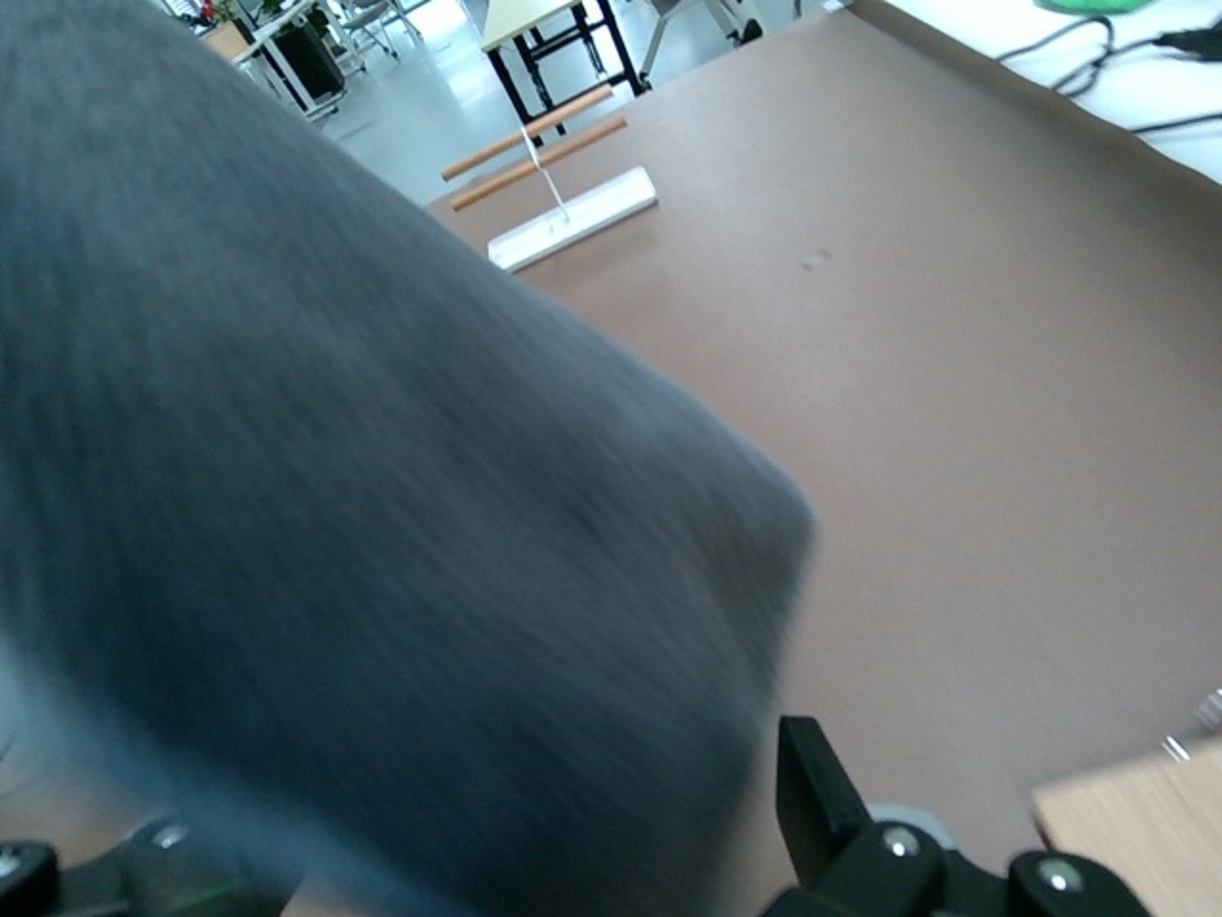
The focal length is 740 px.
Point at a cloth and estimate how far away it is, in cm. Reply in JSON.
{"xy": [346, 497], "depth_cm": 11.2}
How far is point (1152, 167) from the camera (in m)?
0.588
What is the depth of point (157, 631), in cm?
10.0
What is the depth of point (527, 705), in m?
0.121
